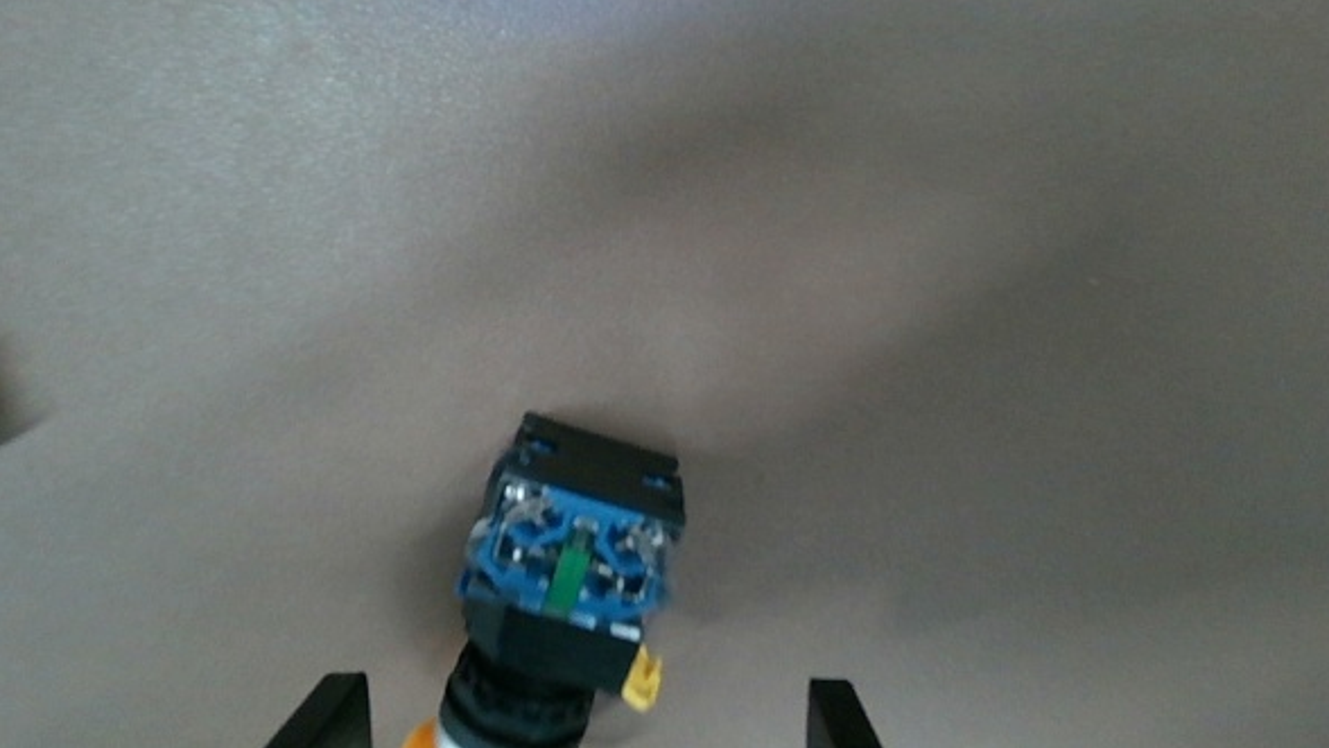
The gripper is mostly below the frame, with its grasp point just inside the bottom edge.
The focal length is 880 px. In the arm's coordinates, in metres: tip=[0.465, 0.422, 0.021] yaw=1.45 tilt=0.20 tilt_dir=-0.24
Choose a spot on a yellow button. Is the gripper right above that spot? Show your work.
Yellow button: pixel (561, 620)
Where the gripper would land: (596, 712)
Offset right in the picture ≈ -0.005 m
Offset up in the picture ≈ 0.024 m
Picture right, in the arm's axes = (cos(yaw), sin(yaw)) = (cos(1.45), sin(1.45)) = (0.121, 0.993)
Picture up, in the arm's axes = (-sin(yaw), cos(yaw)) = (-0.993, 0.121)
Move = offset right × picture right + offset up × picture up = -0.005 × (0.121, 0.993) + 0.024 × (-0.993, 0.121) = (-0.024, -0.002) m
Target = tip + move = (0.465, 0.422) + (-0.024, -0.002) = (0.441, 0.420) m
Distance to move = √((-0.024)² + (-0.002)²) = 0.024 m
Lined up (within 0.02 m)? 0.024 ≥ 0.02, so no
